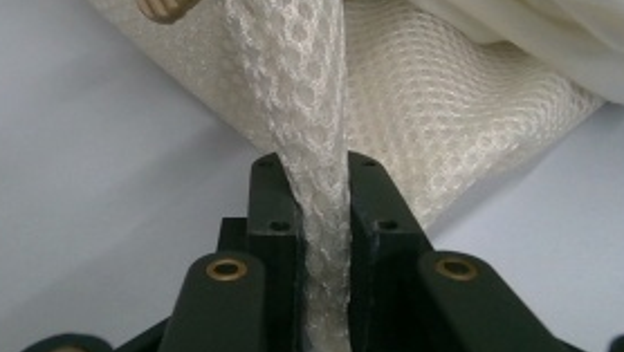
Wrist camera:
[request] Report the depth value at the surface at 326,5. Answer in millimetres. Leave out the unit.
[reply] 89
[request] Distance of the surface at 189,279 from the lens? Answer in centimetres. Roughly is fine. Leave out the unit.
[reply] 7
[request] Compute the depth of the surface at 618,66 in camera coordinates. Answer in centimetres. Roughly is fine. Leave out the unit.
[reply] 14
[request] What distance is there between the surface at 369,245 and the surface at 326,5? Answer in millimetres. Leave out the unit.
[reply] 44
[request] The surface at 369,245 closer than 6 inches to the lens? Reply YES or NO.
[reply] YES.
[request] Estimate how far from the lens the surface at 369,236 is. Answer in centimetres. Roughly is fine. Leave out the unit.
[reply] 8
